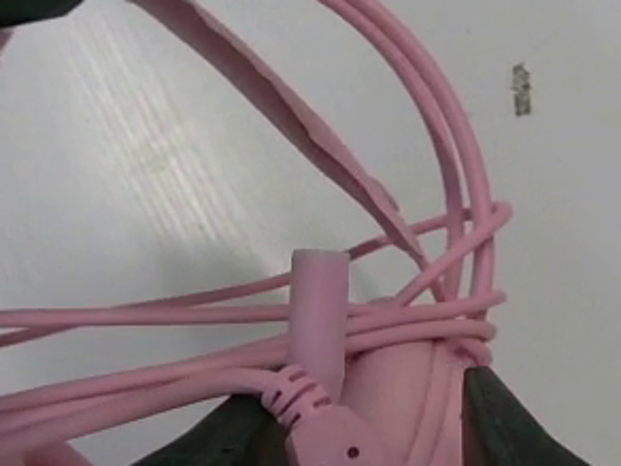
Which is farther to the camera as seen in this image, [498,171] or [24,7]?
[498,171]

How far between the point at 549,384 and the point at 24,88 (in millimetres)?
319

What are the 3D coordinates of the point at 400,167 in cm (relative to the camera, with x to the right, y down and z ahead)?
(5.0, -3.6, 46.1)

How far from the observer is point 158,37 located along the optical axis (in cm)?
46.8

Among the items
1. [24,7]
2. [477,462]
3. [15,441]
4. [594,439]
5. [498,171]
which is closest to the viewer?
[477,462]

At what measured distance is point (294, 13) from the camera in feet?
1.560

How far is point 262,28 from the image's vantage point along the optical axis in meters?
0.473

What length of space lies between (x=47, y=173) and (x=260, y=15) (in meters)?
0.142

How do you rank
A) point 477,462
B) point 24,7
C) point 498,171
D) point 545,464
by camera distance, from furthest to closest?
point 498,171
point 24,7
point 477,462
point 545,464

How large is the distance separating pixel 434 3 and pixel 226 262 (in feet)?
0.627

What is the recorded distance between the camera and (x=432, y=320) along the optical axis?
0.195 metres

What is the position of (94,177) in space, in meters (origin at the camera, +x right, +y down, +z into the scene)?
(-0.110, -0.028, 0.450)

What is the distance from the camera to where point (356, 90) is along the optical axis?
468 millimetres

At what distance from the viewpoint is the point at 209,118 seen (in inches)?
18.12

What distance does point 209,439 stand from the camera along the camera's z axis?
105mm

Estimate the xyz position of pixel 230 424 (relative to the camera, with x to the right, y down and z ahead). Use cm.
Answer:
(-1.0, 2.5, 11.0)

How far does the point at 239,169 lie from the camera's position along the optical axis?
17.92 inches

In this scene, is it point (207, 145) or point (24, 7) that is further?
point (207, 145)

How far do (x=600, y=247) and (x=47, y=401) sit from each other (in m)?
0.348

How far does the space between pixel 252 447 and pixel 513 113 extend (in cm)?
39.5

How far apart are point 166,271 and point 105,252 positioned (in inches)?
1.28

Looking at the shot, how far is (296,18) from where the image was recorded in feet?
1.559

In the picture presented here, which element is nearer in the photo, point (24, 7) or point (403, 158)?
point (24, 7)
